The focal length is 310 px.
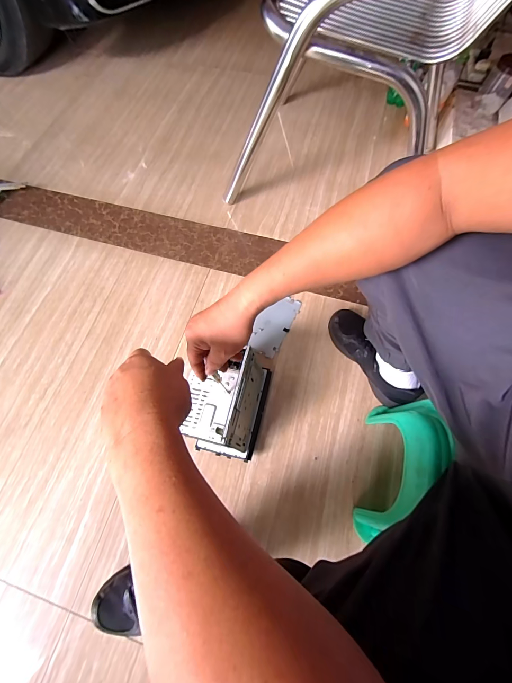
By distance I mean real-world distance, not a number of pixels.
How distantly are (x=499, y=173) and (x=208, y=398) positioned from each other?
0.462 meters

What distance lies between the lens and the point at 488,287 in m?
0.358

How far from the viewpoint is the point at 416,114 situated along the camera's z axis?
2.181ft

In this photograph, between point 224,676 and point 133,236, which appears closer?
point 224,676

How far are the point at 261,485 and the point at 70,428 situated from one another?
46.1 centimetres

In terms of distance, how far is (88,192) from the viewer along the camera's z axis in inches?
38.11

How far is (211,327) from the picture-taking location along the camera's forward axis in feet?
1.192

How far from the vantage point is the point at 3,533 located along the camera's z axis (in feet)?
2.039

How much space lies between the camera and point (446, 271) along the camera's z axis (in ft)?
1.204

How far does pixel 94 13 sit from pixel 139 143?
0.439m

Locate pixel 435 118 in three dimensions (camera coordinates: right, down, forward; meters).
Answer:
(0.610, -0.770, 1.080)

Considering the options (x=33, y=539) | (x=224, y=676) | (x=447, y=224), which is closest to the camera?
(x=224, y=676)

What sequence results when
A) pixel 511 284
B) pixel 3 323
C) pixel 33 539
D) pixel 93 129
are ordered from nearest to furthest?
pixel 511 284
pixel 33 539
pixel 3 323
pixel 93 129

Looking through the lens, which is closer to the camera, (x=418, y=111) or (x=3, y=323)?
(x=418, y=111)

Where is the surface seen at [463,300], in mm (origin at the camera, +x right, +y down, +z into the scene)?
(238, -49, 373)

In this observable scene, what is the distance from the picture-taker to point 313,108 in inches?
45.36

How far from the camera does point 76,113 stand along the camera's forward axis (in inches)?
45.04

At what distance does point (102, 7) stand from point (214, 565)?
160.1cm

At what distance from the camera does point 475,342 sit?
37.7cm

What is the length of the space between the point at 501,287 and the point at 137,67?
64.69 inches

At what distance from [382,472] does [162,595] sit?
63.8 centimetres

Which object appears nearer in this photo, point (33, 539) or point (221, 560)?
point (221, 560)

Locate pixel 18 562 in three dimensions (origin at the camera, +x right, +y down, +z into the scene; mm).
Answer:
(-492, 453, 604)
